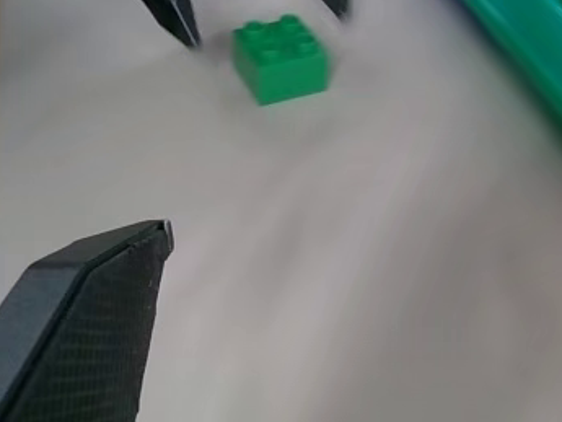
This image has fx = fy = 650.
### Which has more distance from the camera: pixel (372, 297) or pixel (331, 96)?
[A] pixel (331, 96)
[B] pixel (372, 297)
A

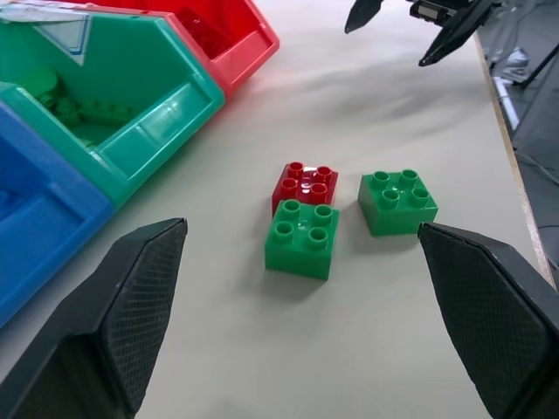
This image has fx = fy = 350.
### Which has more distance from the camera: pixel (224, 141) or pixel (410, 209)?
[A] pixel (224, 141)
[B] pixel (410, 209)
A

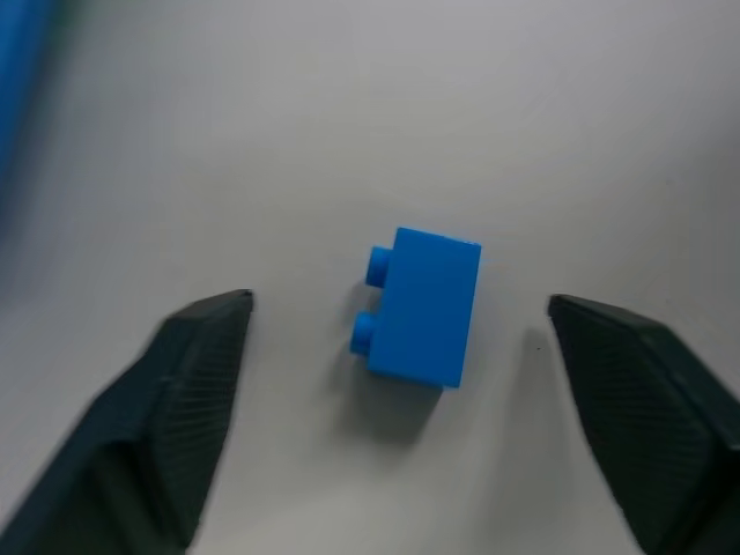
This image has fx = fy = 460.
### Which has more distance from the camera: pixel (220, 424) or pixel (309, 264)?
[A] pixel (220, 424)
[B] pixel (309, 264)
B

